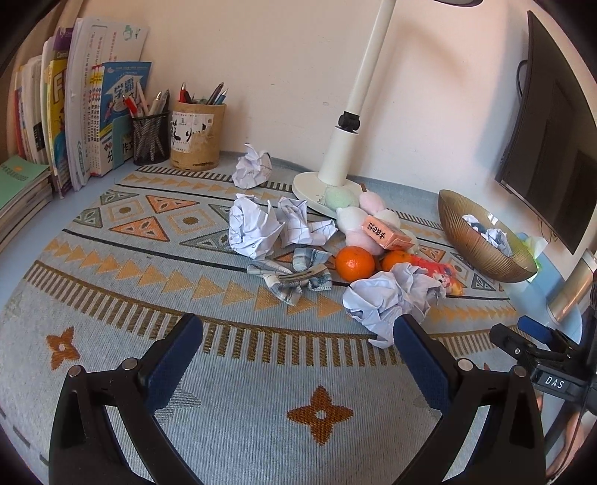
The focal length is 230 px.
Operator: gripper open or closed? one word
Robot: Open
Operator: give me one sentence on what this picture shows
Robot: A gripper's view of a desk covered with a patterned cloth, with crumpled paper, oranges, a plush toy and a gold bowl on it, and books and pen holders at the back.
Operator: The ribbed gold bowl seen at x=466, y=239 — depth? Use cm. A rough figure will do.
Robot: 28 cm
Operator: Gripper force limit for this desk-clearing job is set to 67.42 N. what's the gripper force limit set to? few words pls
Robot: 67.42 N
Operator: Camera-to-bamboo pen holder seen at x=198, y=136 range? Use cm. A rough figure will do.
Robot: 32 cm
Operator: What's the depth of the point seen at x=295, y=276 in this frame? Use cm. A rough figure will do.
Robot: 20 cm
